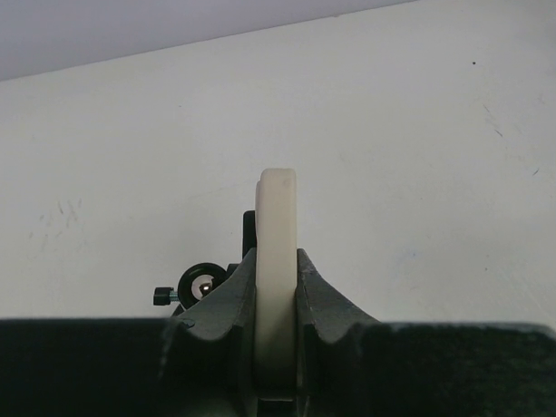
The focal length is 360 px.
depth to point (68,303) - 34.5 cm
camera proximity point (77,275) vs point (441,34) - Point (77,275)
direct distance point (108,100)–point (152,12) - 13.0 cm
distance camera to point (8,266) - 36.2 cm
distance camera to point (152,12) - 46.9 cm
